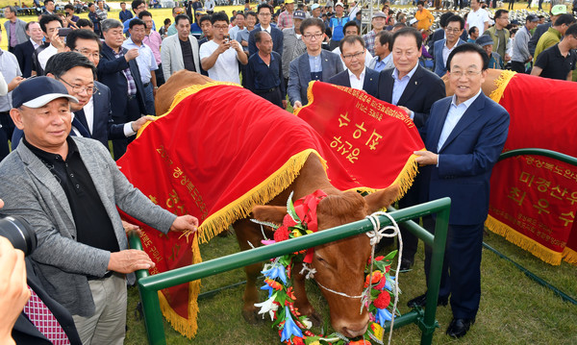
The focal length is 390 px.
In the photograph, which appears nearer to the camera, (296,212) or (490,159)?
(296,212)

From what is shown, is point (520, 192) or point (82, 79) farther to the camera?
point (520, 192)

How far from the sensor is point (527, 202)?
383 centimetres

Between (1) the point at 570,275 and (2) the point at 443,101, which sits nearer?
(2) the point at 443,101

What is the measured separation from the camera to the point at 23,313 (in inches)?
54.7

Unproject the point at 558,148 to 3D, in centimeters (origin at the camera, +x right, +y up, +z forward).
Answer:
(252, 22, 365)

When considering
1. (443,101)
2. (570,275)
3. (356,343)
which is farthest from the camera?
(570,275)

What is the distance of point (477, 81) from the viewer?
2.77 metres

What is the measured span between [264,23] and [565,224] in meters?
6.21

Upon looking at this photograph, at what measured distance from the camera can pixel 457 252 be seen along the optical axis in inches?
117

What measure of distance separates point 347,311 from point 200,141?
2.19m

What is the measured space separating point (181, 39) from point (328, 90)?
13.1 feet

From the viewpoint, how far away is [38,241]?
1733 mm

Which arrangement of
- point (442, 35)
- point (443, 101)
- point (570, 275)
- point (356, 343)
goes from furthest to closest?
point (442, 35)
point (570, 275)
point (443, 101)
point (356, 343)

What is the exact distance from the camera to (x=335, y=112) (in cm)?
375

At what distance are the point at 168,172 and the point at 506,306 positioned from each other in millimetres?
3291

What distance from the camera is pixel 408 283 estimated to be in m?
3.77

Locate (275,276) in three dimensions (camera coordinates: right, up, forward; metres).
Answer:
(-0.07, -0.54, 2.02)

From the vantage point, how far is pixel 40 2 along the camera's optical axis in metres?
39.4

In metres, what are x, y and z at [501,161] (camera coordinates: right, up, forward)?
(2.15, 0.11, 3.95)

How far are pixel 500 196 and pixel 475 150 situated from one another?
163cm

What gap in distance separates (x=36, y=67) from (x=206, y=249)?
389 centimetres

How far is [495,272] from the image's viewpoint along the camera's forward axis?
3.92m
